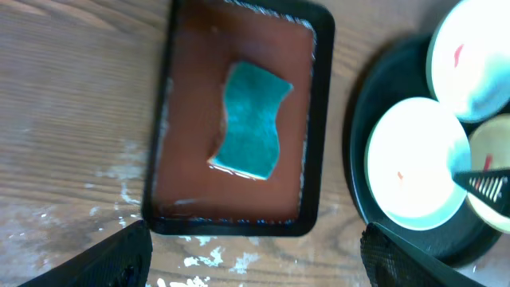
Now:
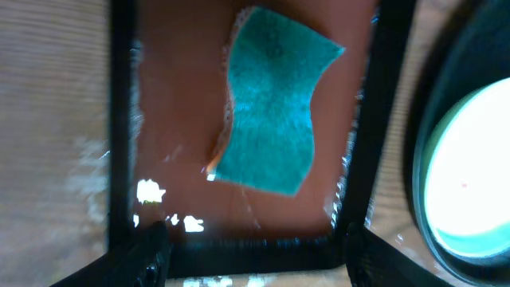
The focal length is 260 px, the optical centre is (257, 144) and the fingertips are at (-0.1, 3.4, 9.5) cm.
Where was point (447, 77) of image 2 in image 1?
[359, 111]
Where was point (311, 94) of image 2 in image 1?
[275, 113]
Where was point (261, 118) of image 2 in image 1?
[244, 125]
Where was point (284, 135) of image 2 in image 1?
[258, 136]
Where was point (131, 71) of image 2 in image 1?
[165, 96]
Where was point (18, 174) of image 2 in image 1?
[78, 162]
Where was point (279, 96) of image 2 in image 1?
[255, 112]
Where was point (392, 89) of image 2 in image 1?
[325, 113]
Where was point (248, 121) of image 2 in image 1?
[236, 127]
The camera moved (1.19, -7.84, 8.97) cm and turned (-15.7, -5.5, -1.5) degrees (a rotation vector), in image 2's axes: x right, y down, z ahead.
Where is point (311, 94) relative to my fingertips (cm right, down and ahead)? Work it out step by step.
Same point in image 1: (275, 113)
Lens distortion: small
Without the rotation = (275, 113) rotated by (15.7, 5.5, 1.5) degrees = (305, 36)
Parallax in y = 36 - 94 = -58 px
Pixels from centre = 36 - 144 = -108 px
Depth = (focal length × move down - pixels from centre × move ahead) / parallax = (260 × (-7.84) - (-108) × 8.97) / (-58) = (-2038.4 - (-968.76)) / (-58) = -1069.64 / (-58) = 18.4 cm
Right of the camera = (x - centre x) × depth / focal length = (311 - 257) × 18.4 / 260 = 3.8 cm
Down from the camera = (y - centre y) × depth / focal length = (94 - 144) × 18.4 / 260 = -3.5 cm
From the fingertips = (right, down, depth) - fingertips = (3.8, -3.5, 18.4) - (-0.1, 3.4, 9.5) = (3.9, -6.9, 8.9) cm
Between the fingers? no
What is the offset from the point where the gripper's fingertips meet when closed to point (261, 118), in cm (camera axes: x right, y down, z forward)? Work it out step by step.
Same point in image 1: (244, 125)
Lens distortion: small
Without the rotation = (244, 125) rotated by (15.7, 5.5, 1.5) degrees = (271, 50)
Parallax in y = 50 - 118 = -68 px
Pixels from centre = 50 - 144 = -94 px
Depth = (focal length × move down - pixels from centre × move ahead) / parallax = (260 × (-7.84) - (-94) × 8.97) / (-68) = (-2038.4 - (-843.18)) / (-68) = -1195.22 / (-68) = 17.6 cm
Right of the camera = (x - centre x) × depth / focal length = (261 - 257) × 17.6 / 260 = 0.3 cm
Down from the camera = (y - centre y) × depth / focal length = (118 - 144) × 17.6 / 260 = -1.8 cm
From the fingertips = (right, down, depth) - fingertips = (0.3, -1.8, 17.6) - (-0.1, 3.4, 9.5) = (0.4, -5.2, 8.1) cm
Between the fingers? no
